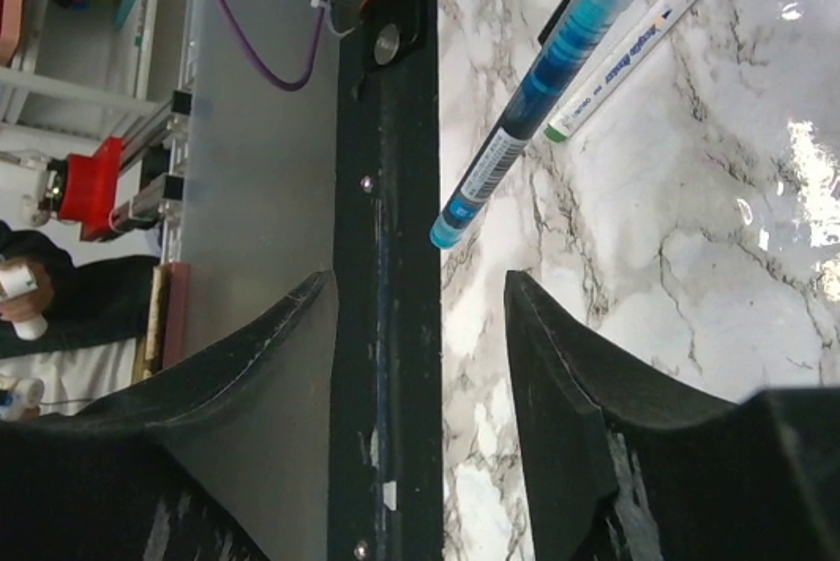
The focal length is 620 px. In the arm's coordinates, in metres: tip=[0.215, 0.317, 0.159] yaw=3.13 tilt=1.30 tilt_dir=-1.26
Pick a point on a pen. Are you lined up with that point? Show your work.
Pen: at (610, 67)
Going straight down, the gripper lands at: (711, 317)
Offset right in the picture ≈ -0.028 m
Offset up in the picture ≈ 0.117 m
Picture right, in the arm's axes = (cos(yaw), sin(yaw)) = (cos(3.13), sin(3.13)) = (-1.000, 0.012)
Picture up, in the arm's axes = (-sin(yaw), cos(yaw)) = (-0.012, -1.000)
Move = offset right × picture right + offset up × picture up = -0.028 × (-1.000, 0.012) + 0.117 × (-0.012, -1.000) = (0.027, -0.117) m
New position = tip + move = (0.215, 0.317) + (0.027, -0.117) = (0.242, 0.200) m
Length of the move = √(0.027² + (-0.117)²) = 0.120 m
Lined up (within 0.02 m)? 0.120 ≥ 0.02, so no
